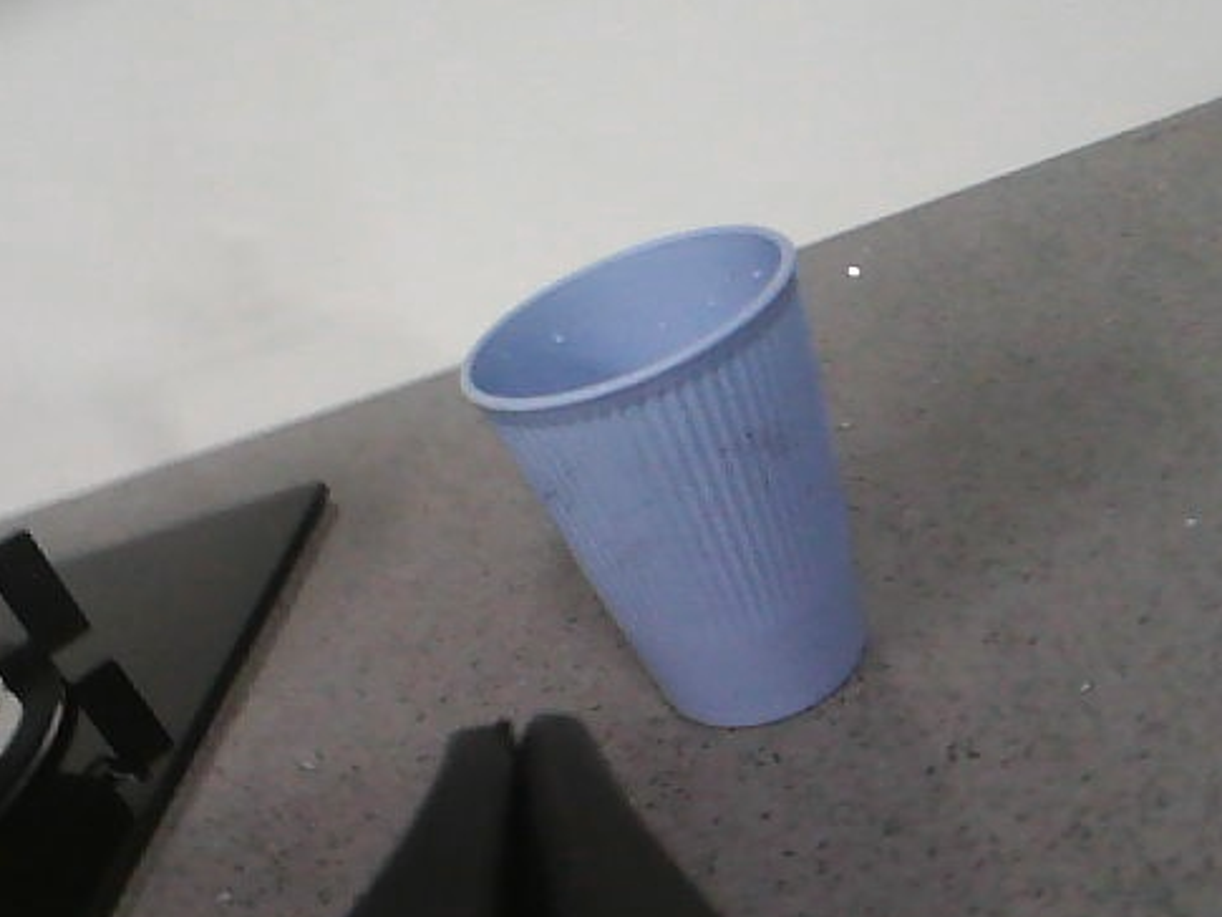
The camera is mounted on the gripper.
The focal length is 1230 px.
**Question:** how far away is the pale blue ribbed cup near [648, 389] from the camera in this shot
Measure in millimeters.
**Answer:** Depth: 248 mm.

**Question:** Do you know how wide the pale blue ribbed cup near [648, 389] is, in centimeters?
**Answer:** I'd say 6.5 cm.

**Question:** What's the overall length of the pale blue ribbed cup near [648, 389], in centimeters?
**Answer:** I'd say 12.1 cm.

